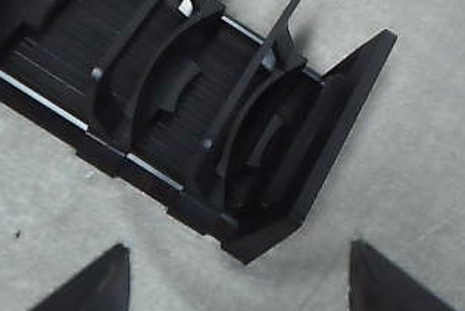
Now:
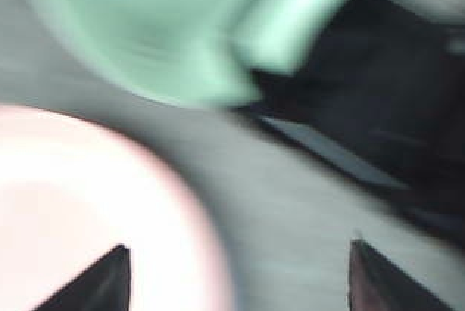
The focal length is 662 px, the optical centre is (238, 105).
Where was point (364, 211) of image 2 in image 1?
[55, 155]
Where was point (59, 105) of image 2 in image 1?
out of view
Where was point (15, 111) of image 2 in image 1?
out of view
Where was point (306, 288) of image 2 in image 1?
out of view
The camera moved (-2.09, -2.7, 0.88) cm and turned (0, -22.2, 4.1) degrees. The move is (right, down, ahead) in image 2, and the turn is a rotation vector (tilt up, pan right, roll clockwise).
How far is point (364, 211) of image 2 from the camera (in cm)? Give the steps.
In image 1: (55, 155)
Lens distortion: small
Without the rotation = (55, 155) rotated by (0, 22.2, -4.1) degrees = (320, 157)
Parallax in y = 157 - 211 = -54 px
Pixels from centre = 157 - 105 = 52 px
Depth = (focal length · move down - pixels from centre · move ahead) / parallax = (662 · (-2.7) - 52 · 0.88) / (-54) = (-1787.4 - 45.76) / (-54) = -1833.16 / (-54) = 33.9 cm
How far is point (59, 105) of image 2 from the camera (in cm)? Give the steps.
In image 1: out of view, so can't triangulate
Depth by eye ≈ 38.2 cm
